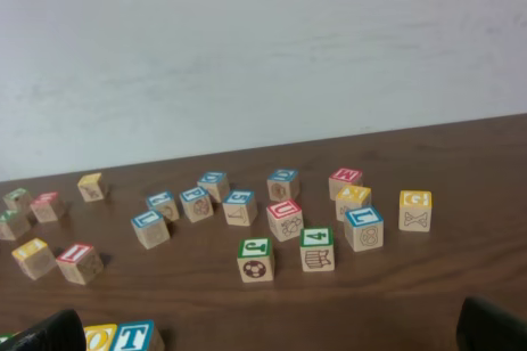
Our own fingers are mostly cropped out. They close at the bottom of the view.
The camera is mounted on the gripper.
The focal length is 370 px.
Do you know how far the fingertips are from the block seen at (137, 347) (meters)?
approx 0.208 meters
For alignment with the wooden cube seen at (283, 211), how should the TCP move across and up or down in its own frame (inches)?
Shift 0.9 inches right and 3.9 inches down.
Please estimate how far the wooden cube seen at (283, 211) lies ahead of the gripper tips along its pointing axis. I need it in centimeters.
Something like 28.1 centimeters.
